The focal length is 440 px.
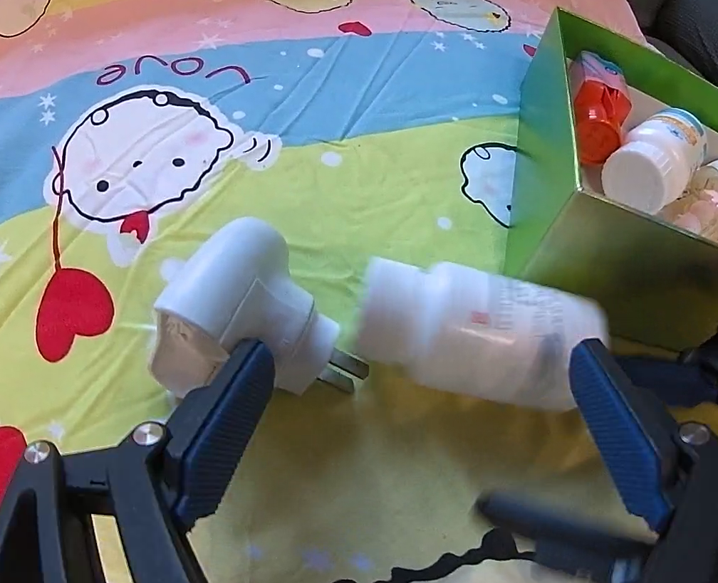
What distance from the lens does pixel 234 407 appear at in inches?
3.78

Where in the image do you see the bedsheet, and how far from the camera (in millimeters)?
(284, 105), 237 millimeters

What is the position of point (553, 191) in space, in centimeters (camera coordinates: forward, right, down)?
(14.7, 7.2, -3.6)

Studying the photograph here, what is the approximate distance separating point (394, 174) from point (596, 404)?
16.0 cm

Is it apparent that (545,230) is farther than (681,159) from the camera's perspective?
No

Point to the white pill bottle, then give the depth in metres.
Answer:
(476, 337), 0.138 metres

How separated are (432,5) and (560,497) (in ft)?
1.328

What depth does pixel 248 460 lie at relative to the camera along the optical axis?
14.0 cm

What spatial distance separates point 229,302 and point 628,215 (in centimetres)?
12.6

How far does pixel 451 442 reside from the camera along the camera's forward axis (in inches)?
5.93

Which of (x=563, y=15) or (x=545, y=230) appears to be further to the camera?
(x=563, y=15)

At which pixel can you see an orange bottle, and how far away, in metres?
[597,116], 0.210 metres

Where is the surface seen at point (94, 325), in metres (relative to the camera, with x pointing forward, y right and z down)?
(0.155, -0.109, 0.017)

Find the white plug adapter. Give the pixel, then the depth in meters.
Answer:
(241, 308), 0.122 meters

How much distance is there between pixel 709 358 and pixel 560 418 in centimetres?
6.4

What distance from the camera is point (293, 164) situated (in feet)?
0.698

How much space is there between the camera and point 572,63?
0.798ft

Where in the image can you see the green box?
(676,276)

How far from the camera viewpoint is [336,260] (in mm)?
185

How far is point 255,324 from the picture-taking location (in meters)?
0.124

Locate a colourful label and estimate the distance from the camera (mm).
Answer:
(689, 129), 205 mm

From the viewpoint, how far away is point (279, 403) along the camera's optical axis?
15.2cm

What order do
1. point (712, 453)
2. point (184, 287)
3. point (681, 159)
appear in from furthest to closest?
point (681, 159) → point (184, 287) → point (712, 453)
